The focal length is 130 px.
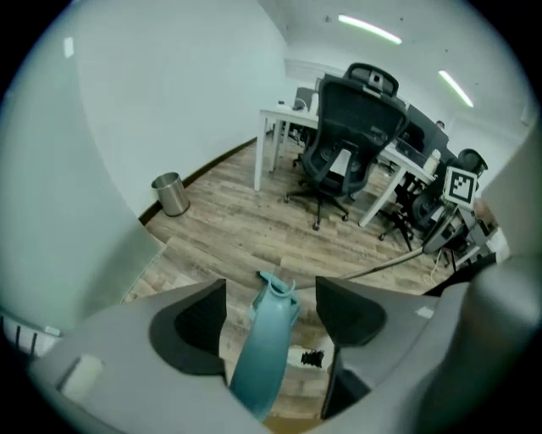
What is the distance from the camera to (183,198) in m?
0.941

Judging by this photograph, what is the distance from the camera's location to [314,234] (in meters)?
1.017

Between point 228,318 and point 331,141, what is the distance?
47.31 inches

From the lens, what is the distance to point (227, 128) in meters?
1.495

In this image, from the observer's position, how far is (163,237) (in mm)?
789

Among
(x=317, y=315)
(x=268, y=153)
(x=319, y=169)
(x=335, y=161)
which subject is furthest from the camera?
(x=268, y=153)

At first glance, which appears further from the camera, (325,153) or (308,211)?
(308,211)

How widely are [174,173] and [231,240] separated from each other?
0.730 m

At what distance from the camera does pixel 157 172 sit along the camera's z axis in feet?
2.709

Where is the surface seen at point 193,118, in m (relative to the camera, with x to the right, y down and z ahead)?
(-0.752, -0.960, 0.938)

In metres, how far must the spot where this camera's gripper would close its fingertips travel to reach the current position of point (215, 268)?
0.758

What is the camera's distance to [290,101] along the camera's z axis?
10.273 ft

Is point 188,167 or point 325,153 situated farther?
point 188,167

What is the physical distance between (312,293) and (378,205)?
94.3cm

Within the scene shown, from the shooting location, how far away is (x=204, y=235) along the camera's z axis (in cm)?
86.8

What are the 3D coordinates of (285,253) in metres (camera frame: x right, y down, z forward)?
(0.104, 0.254, 0.868)

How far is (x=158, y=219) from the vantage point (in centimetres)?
88.1

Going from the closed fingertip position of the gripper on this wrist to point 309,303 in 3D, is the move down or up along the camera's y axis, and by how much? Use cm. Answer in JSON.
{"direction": "down", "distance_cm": 45.8}

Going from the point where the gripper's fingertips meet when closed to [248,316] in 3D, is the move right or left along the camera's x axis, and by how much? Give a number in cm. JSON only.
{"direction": "left", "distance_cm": 12.7}

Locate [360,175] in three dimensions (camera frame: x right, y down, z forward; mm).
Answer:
(628, -295, 764)

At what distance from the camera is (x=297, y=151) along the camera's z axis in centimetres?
241.1

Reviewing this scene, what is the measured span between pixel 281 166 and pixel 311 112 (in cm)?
86.5

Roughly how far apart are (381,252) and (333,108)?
1.253 m

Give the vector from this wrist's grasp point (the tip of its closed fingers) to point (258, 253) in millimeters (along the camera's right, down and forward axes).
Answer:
(-91, 197, 726)

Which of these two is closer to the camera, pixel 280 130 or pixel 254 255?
pixel 254 255

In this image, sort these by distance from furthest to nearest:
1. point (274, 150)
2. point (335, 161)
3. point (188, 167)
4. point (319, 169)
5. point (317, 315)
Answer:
point (274, 150), point (188, 167), point (319, 169), point (335, 161), point (317, 315)

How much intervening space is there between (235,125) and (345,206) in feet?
6.207
